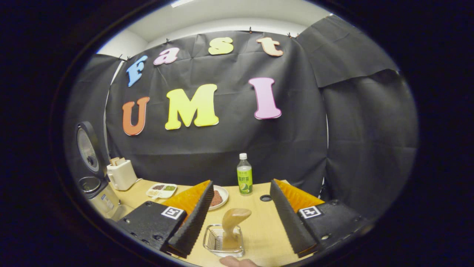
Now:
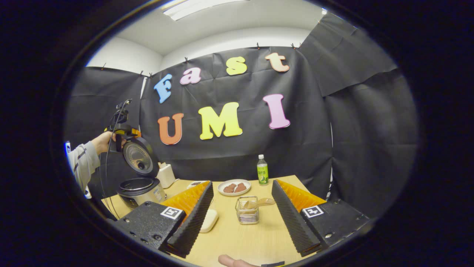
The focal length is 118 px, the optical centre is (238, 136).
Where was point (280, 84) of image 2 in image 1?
[271, 68]
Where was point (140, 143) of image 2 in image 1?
[86, 131]
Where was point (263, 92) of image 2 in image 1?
[250, 75]
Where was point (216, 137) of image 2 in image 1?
[184, 126]
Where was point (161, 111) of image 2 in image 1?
[127, 95]
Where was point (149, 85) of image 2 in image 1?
[124, 68]
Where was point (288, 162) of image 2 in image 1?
[275, 164]
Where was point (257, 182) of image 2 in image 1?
[237, 191]
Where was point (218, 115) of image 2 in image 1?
[190, 99]
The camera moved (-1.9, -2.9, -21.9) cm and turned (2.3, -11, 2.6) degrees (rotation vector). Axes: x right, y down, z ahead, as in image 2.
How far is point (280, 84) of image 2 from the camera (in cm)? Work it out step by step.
Match in image 1: (271, 68)
Lens distortion: too large to triangulate
Depth by eye ≈ 87.5 cm
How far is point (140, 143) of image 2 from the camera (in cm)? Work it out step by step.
Match in image 1: (86, 131)
Lens distortion: too large to triangulate
Depth by eye ≈ 41.6 cm
